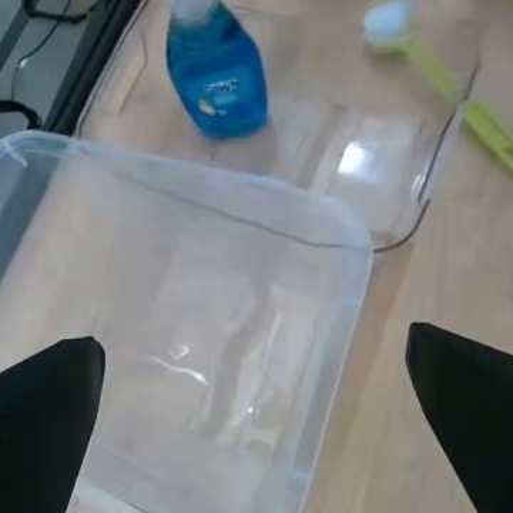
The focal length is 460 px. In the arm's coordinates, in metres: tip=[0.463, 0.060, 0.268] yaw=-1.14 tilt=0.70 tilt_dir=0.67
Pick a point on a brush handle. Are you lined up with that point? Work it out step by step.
Brush handle: at (510, 150)
Going straight down, the gripper lands at: (291, 395)
Offset right in the image ~ 0.185 m
Offset up in the image ~ 0.184 m
Image right, in the arm's axes = (cos(yaw), sin(yaw)) = (cos(-1.14), sin(-1.14)) = (0.418, -0.909)
Image up, in the arm's axes = (-sin(yaw), cos(yaw)) = (0.909, 0.418)
Move = offset right * image right + offset up * image up = 0.185 * (0.418, -0.909) + 0.184 * (0.909, 0.418) = (0.245, -0.091) m
Goal = tip + move = (0.463, 0.060) + (0.245, -0.091) = (0.708, -0.031) m
Distance to move = sqrt(0.245**2 + (-0.091)**2) = 0.261 m
Lined up (within 0.02 m)? 0.261 >= 0.02, so no
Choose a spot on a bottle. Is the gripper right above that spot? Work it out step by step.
Bottle: at (215, 71)
Going straight down, the gripper lands at: (291, 395)
Offset right in the image ~ -0.040 m
Offset up in the image ~ 0.233 m
Image right, in the arm's axes = (cos(yaw), sin(yaw)) = (cos(-1.14), sin(-1.14)) = (0.418, -0.909)
Image up, in the arm's axes = (-sin(yaw), cos(yaw)) = (0.909, 0.418)
Move = offset right * image right + offset up * image up = -0.040 * (0.418, -0.909) + 0.233 * (0.909, 0.418) = (0.195, 0.134) m
Goal = tip + move = (0.463, 0.060) + (0.195, 0.134) = (0.658, 0.194) m
Distance to move = sqrt(0.195**2 + 0.134**2) = 0.237 m
Lined up (within 0.02 m)? 0.237 >= 0.02, so no
